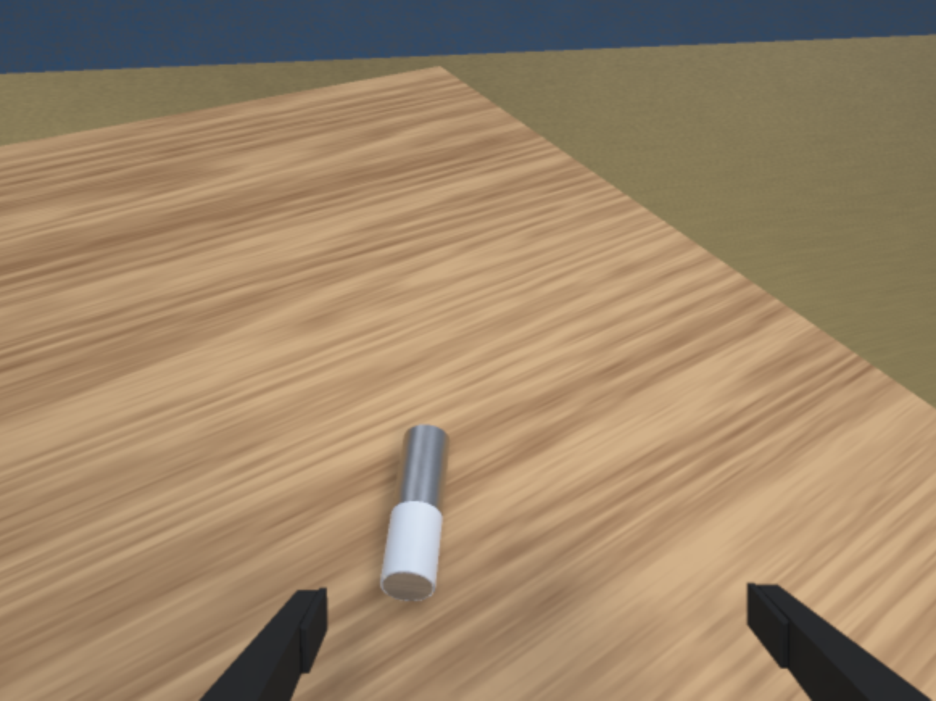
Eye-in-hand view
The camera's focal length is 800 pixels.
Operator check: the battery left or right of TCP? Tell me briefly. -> My answer: left.
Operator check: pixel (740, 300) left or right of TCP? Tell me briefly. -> My answer: right.
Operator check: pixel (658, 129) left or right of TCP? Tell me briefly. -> My answer: right.
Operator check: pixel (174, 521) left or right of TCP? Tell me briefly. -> My answer: left.
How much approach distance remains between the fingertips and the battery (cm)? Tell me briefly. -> Estimated 6.8 centimeters.
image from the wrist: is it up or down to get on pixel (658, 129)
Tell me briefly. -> Up.
